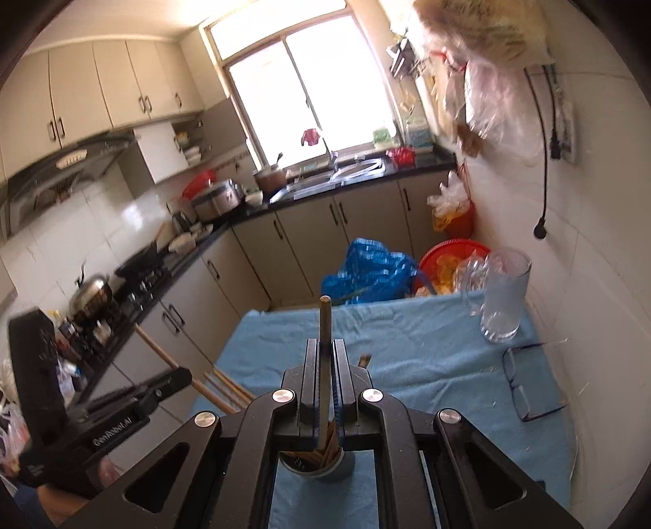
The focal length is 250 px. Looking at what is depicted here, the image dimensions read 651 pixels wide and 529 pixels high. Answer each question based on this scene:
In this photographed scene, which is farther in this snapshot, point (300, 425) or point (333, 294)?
point (333, 294)

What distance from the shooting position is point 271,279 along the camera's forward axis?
1.787 metres

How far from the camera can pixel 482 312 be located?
1.262ft

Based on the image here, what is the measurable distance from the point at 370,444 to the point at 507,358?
0.398m

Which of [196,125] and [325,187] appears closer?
[325,187]

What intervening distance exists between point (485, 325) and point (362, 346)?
9.50 inches

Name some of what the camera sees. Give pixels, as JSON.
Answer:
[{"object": "glass mug", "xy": [502, 297]}]

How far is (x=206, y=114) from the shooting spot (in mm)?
1544

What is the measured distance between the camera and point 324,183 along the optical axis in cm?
145.5

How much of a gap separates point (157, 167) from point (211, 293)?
2.968ft

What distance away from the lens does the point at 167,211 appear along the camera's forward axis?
161.6 cm

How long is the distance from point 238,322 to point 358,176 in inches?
45.02

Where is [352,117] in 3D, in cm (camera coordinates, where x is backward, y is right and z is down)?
(-153.3, 22.8, -119.6)

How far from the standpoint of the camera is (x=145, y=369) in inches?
33.02

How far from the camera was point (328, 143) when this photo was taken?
156.8 centimetres

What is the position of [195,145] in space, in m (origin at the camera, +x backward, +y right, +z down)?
(-1.692, -1.057, -1.146)

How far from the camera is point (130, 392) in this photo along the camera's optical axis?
0.160 m

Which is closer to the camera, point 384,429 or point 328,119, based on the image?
point 384,429
